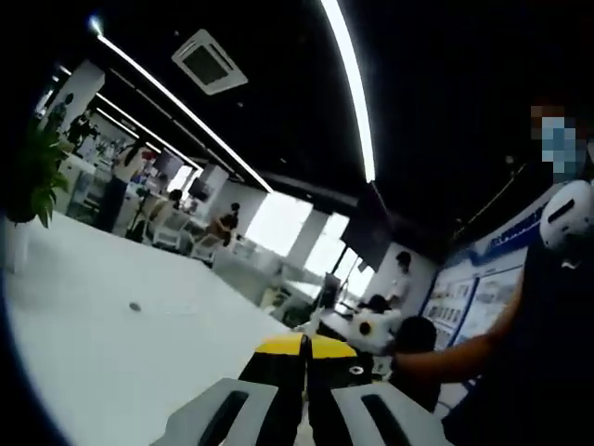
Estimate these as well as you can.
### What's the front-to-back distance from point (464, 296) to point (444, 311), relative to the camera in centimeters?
42

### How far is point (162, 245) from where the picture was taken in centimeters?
222

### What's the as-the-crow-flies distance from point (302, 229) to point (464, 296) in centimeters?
412

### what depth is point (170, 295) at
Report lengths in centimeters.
57

